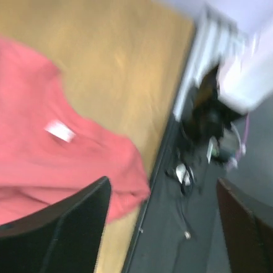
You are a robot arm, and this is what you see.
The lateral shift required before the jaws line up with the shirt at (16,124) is 214 mm to the left.
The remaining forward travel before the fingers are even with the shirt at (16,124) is 166 mm.
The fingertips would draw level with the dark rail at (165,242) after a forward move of 51 mm.
